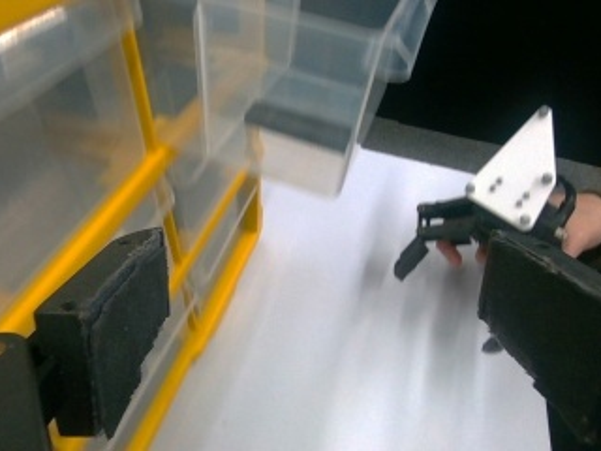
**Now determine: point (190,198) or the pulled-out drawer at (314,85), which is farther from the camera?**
Point (190,198), it's more distant.

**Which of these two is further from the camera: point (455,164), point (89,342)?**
It's point (455,164).

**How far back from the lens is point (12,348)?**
It's 59 mm away.

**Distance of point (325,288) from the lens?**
About 417 mm from the camera.

